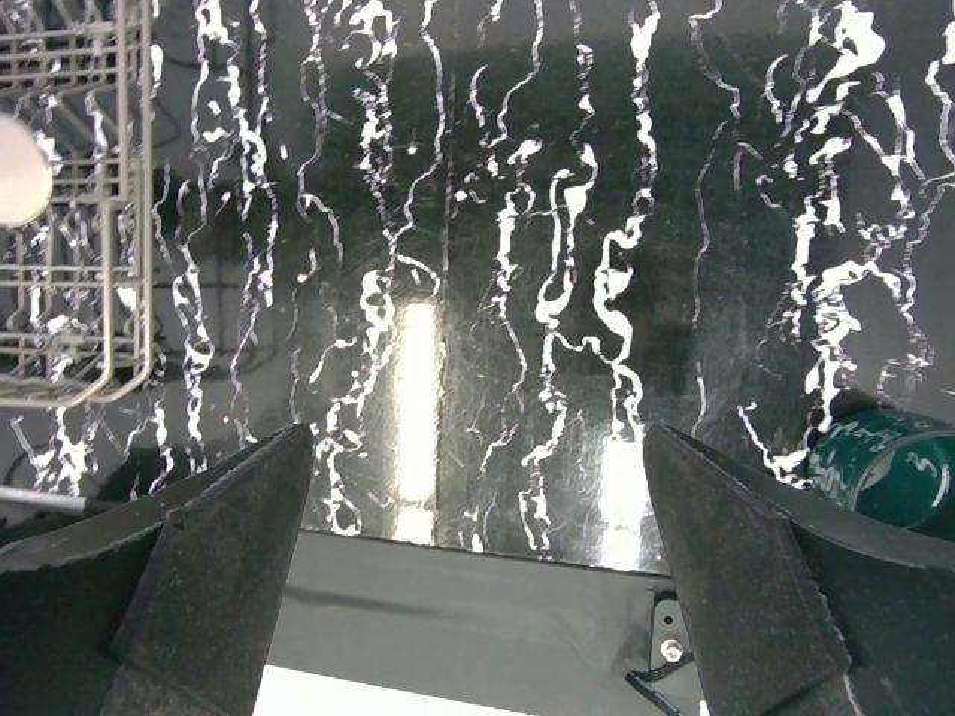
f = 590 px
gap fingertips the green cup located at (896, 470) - 13.3 inches
